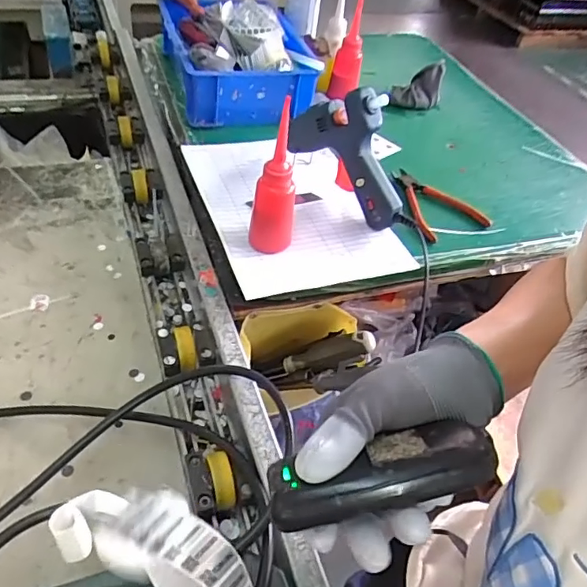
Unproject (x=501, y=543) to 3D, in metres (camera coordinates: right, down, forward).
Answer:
(0.108, 0.130, 0.268)

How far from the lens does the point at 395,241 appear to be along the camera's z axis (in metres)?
0.63

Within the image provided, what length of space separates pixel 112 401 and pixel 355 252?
0.32m

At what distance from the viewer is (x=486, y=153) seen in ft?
2.66

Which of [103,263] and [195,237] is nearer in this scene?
[195,237]

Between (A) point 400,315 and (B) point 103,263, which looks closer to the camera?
(B) point 103,263

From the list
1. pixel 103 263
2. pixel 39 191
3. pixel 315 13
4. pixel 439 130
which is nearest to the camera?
pixel 103 263

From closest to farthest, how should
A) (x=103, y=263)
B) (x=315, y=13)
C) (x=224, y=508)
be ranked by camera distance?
(x=224, y=508) < (x=103, y=263) < (x=315, y=13)

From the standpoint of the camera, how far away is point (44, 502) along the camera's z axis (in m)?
0.46

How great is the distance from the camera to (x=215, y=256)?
2.002 ft

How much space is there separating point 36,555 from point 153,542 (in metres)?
0.22

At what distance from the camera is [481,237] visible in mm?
654

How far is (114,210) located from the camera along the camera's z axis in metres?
0.76

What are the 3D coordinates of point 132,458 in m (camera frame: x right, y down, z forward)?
(-0.153, 0.157, 0.493)

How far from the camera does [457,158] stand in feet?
2.59

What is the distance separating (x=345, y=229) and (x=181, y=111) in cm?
35.0

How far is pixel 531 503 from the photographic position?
0.834 feet

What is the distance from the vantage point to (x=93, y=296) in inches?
24.81

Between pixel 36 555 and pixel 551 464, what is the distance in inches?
15.80

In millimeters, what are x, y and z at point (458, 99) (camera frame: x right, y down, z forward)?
(285, -336, 895)

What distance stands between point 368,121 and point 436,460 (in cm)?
43.0

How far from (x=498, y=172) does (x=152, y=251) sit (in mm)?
521

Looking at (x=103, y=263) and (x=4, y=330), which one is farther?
(x=103, y=263)
